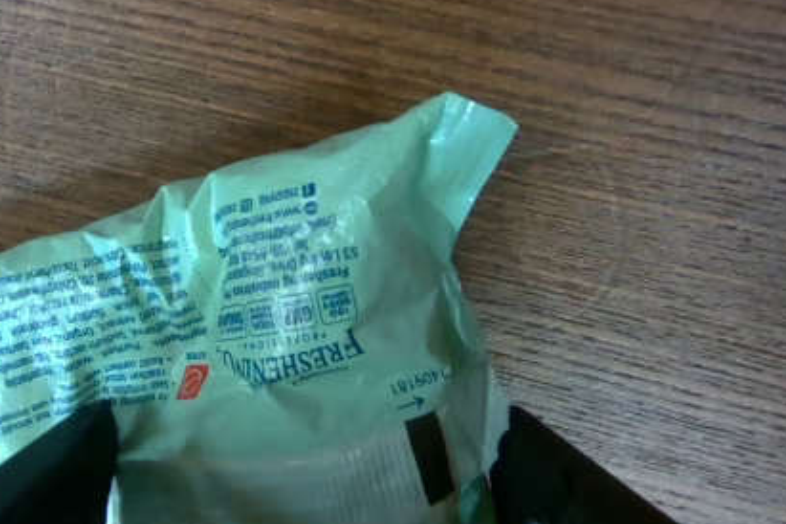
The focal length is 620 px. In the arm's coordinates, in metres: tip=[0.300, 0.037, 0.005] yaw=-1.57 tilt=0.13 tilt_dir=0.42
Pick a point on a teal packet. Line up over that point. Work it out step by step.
Teal packet: pixel (251, 306)
Where the gripper would land: (300, 434)
Offset right in the picture ≈ -0.007 m
Offset up in the picture ≈ 0.024 m
Picture right, in the arm's axes = (cos(yaw), sin(yaw)) = (cos(-1.57), sin(-1.57)) = (0.001, -1.000)
Picture up, in the arm's axes = (-sin(yaw), cos(yaw)) = (1.000, 0.001)
Move = offset right × picture right + offset up × picture up = -0.007 × (0.001, -1.000) + 0.024 × (1.000, 0.001) = (0.024, 0.007) m
Goal = tip + move = (0.300, 0.037) + (0.024, 0.007) = (0.324, 0.044) m
Distance to move = √(0.024² + 0.007²) = 0.025 m
Lined up before moving (within 0.02 m)? 0.025 ≥ 0.02, so no
